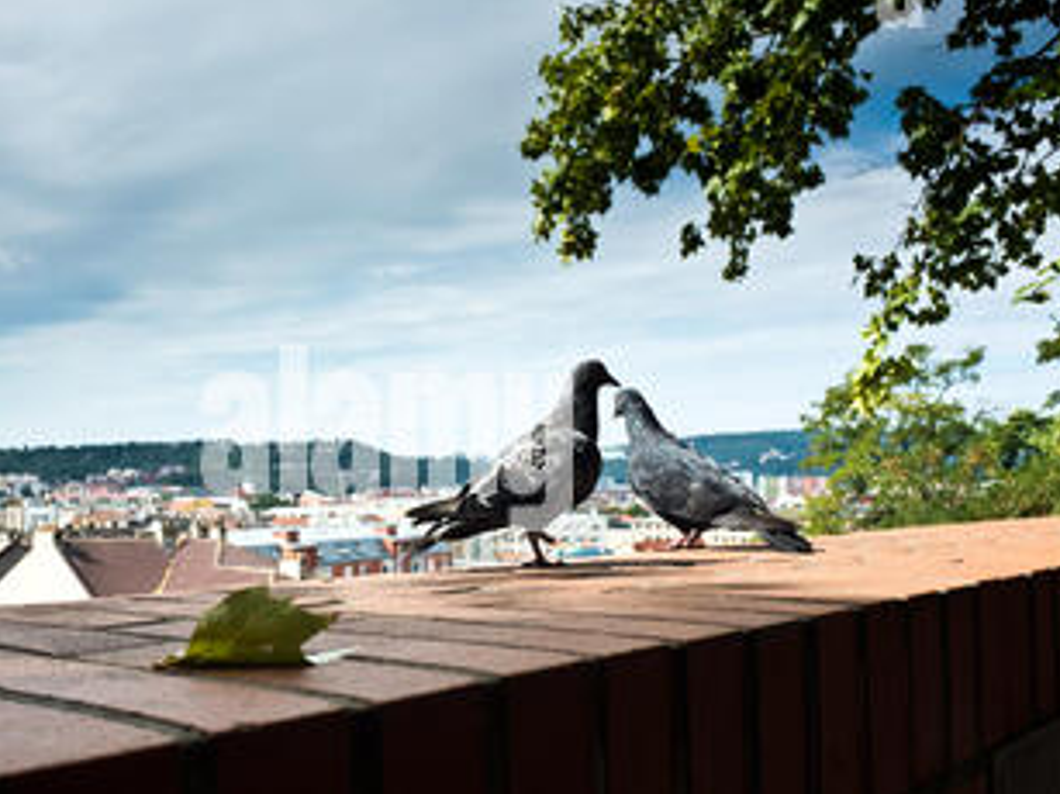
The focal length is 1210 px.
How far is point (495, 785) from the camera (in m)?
0.572
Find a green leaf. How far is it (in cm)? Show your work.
Location: (250, 633)
Endpoints: (157, 664), (336, 616)
Apparent size = sqrt((336 - 157)**2 + (664 - 616)**2) = 185 px
Real size ~ 9.6 cm
Depth = focal length * real size / apparent size = 1210 * 9.6 / 185 = 62.8 cm
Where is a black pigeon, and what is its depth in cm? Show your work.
Location: (530, 474)
Endpoints: (416, 550), (616, 384)
Apparent size = sqrt((616 - 416)**2 + (550 - 384)**2) = 260 px
Real size ~ 28.5 cm
Depth = focal length * real size / apparent size = 1210 * 28.5 / 260 = 132.6 cm
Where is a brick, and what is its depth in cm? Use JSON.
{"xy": [105, 685], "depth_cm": 59.1}
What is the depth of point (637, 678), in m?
0.625
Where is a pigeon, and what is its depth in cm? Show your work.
Location: (695, 485)
Endpoints: (616, 412), (809, 550)
Apparent size = sqrt((809 - 616)**2 + (550 - 412)**2) = 237 px
Real size ~ 30.0 cm
Depth = focal length * real size / apparent size = 1210 * 30.0 / 237 = 153.2 cm
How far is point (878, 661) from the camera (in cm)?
74.6
